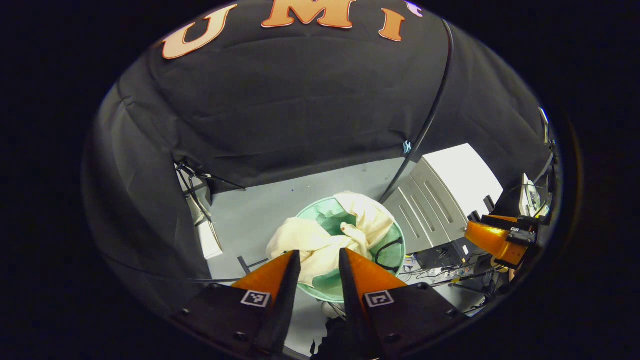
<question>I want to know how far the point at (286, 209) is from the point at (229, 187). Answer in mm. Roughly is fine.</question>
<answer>437 mm</answer>
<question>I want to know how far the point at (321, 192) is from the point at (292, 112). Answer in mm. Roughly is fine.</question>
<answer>558 mm</answer>
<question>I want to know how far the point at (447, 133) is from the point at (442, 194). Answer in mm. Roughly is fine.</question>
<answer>870 mm</answer>
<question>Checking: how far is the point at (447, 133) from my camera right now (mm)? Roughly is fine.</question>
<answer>900 mm</answer>
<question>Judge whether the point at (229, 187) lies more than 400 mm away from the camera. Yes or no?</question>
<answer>yes</answer>
